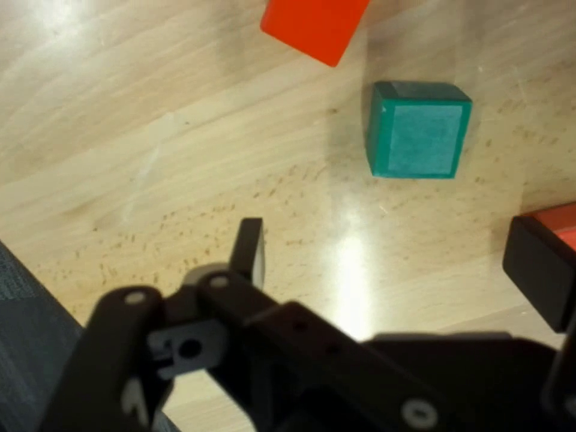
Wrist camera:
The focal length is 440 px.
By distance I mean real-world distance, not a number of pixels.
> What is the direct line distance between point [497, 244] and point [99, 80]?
198mm
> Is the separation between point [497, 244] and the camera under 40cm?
Yes
